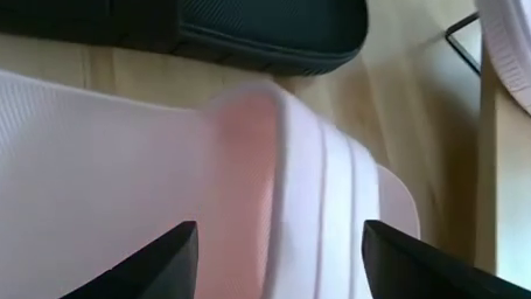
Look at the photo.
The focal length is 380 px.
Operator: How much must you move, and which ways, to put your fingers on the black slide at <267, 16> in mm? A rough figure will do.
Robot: left by 1mm, up by 62mm and forward by 116mm
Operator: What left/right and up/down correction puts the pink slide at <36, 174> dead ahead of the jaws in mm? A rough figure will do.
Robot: left by 90mm and up by 5mm
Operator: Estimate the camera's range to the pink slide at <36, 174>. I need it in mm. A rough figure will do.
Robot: 140mm
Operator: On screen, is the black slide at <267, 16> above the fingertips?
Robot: yes
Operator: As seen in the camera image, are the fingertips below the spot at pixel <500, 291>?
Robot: no
